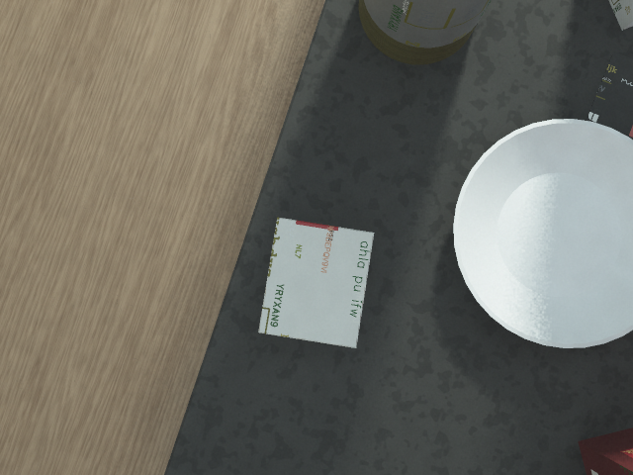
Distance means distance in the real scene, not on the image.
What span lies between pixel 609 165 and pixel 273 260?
0.25 meters

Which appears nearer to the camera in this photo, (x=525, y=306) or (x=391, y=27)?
(x=391, y=27)

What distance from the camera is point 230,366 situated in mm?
559

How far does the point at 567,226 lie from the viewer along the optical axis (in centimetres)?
56.3

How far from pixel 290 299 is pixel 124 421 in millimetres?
934

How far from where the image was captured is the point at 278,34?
4.653 ft

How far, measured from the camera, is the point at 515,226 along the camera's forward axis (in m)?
0.56

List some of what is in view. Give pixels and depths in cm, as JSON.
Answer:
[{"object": "plate", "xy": [552, 233], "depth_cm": 56.3}]

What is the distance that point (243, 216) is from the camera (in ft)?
4.57

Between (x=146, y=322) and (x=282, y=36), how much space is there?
1.851ft

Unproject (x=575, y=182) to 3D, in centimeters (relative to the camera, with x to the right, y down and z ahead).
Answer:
(18.6, -3.9, 56.6)

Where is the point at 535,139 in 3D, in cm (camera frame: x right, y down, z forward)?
(15.4, -6.9, 55.3)

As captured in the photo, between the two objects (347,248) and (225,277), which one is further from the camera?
(225,277)

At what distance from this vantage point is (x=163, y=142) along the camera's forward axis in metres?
1.40

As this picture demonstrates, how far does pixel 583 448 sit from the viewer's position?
1.796 feet

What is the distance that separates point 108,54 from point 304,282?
1.02 meters

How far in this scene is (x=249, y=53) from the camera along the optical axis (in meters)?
1.42

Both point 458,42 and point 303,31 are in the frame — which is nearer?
point 458,42
